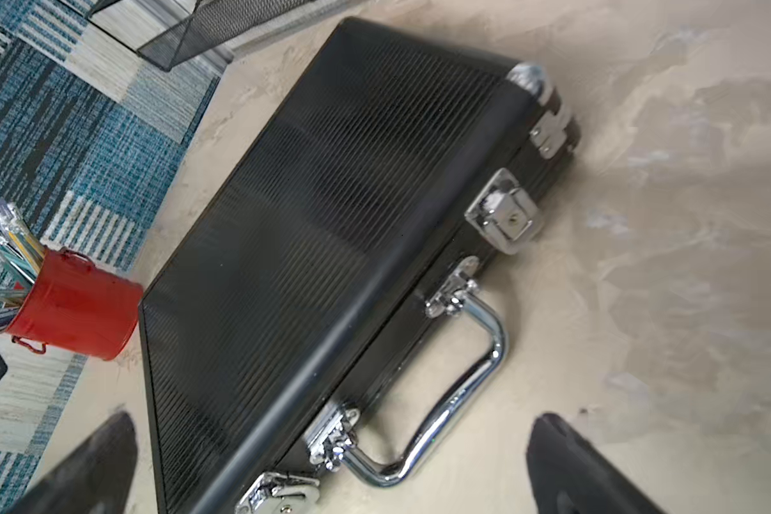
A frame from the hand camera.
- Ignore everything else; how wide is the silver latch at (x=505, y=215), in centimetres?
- About 2.8 centimetres.
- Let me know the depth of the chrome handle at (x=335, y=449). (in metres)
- About 0.220 metres from the camera.
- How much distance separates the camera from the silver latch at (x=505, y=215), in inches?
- About 8.1 inches from the camera.
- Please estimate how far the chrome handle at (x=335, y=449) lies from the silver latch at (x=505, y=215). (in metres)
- roughly 0.139 metres
